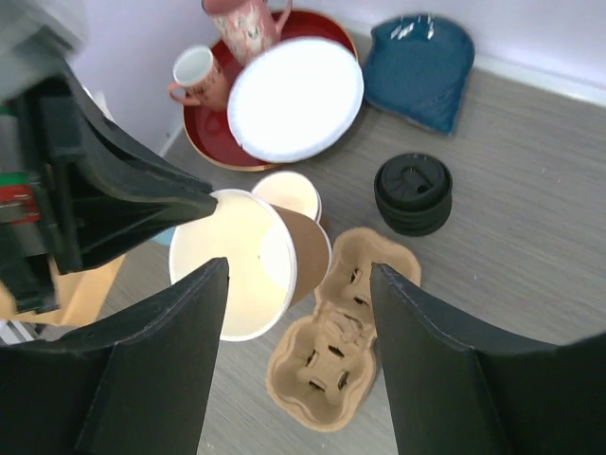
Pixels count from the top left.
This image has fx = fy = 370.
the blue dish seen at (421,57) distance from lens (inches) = 20.2
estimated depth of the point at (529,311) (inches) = 16.1
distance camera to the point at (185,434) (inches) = 3.9
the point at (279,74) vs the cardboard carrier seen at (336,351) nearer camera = cardboard carrier seen at (336,351)
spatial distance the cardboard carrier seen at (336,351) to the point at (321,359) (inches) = 0.8
